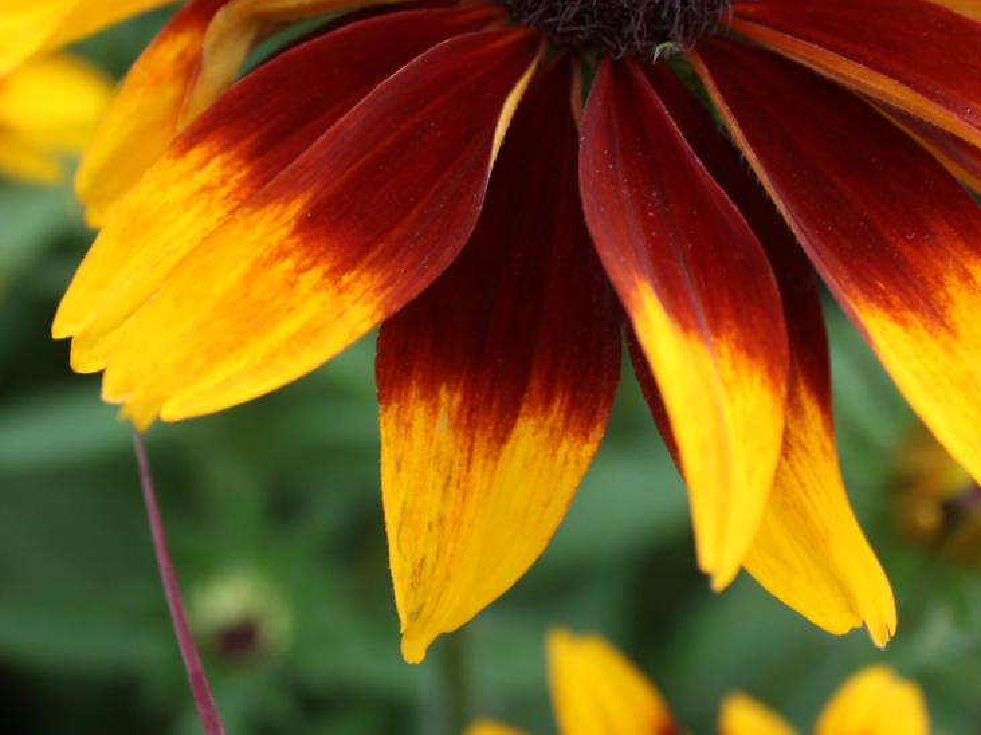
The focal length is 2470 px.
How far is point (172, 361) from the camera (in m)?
0.142
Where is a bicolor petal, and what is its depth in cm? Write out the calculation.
Position in the image: (498, 382)
Opposite edges: (422, 656), (571, 69)
Size in the image = sqrt((571 - 422)^2 + (656 - 69)^2) = 606 px
Physical size: about 3.7 cm
Distance = focal length * physical size / size in the image = 2470 * 3.7 / 606 = 15.1 cm
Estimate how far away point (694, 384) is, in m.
0.139
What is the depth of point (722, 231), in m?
0.151
